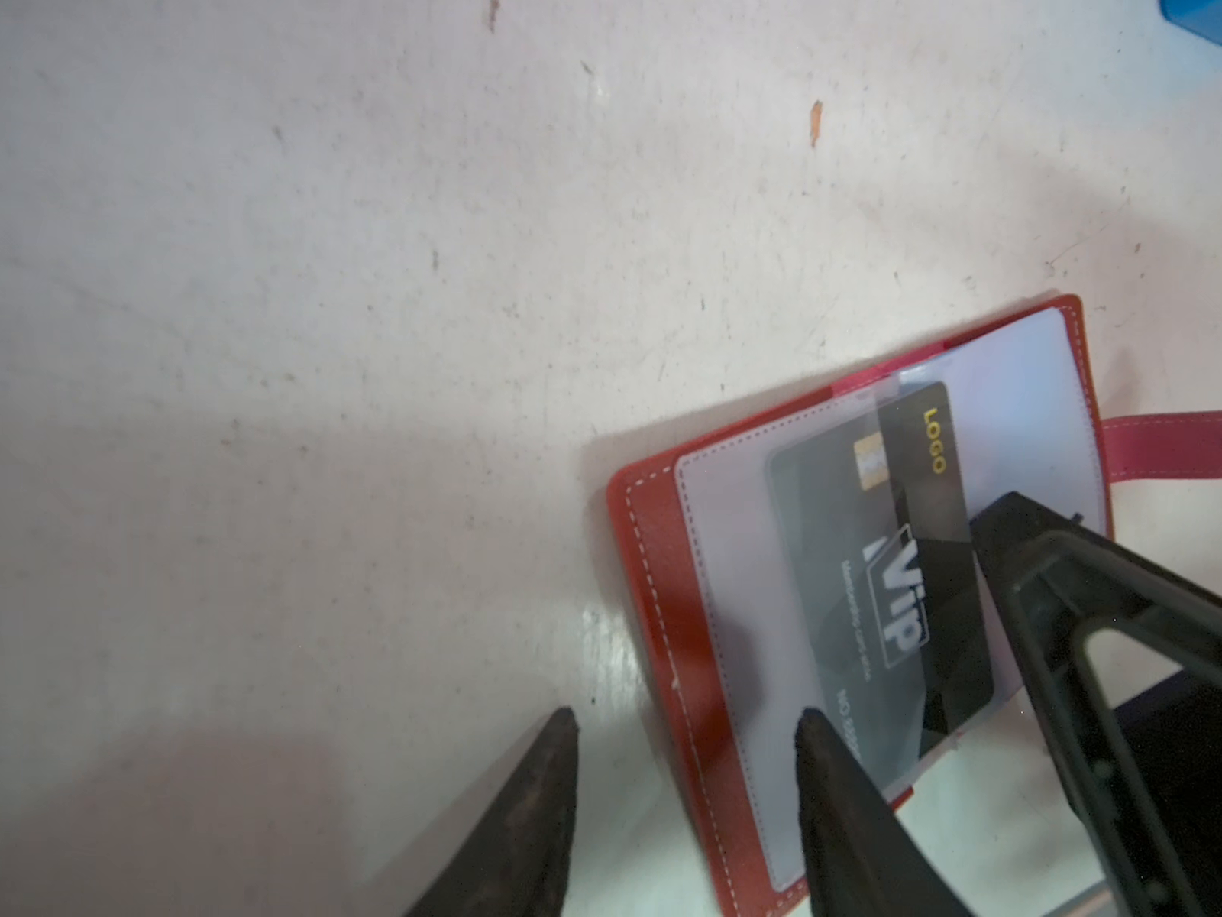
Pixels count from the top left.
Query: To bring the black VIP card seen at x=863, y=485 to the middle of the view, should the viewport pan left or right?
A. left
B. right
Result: B.
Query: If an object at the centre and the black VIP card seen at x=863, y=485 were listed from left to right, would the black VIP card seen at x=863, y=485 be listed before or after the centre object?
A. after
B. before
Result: A.
